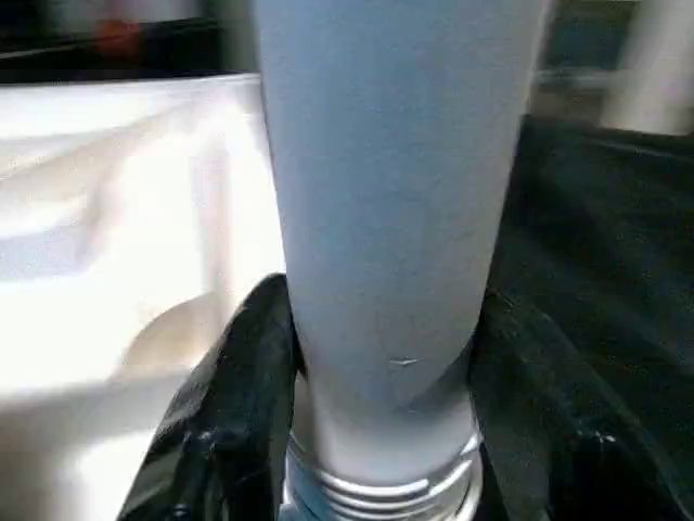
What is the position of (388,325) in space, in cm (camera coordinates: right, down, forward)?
(0.7, 0.8, 6.3)

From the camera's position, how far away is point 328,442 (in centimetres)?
8.0

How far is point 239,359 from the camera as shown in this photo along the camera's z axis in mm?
61

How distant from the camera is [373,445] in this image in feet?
0.253

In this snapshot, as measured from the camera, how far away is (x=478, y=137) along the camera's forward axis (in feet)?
0.171

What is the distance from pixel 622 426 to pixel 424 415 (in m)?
0.032

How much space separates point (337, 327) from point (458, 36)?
41mm

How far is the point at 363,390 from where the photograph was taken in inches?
2.76

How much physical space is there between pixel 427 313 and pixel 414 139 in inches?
1.00

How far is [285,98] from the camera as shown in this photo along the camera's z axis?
0.174 ft

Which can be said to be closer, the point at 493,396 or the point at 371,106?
the point at 371,106

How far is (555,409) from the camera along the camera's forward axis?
53mm

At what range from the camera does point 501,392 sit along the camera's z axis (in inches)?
2.61

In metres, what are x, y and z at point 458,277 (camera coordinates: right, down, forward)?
(0.017, 0.001, 0.062)

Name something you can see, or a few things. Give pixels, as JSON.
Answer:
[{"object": "thread", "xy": [380, 488]}]

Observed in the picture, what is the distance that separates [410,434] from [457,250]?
0.121 feet

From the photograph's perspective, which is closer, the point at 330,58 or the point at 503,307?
the point at 330,58
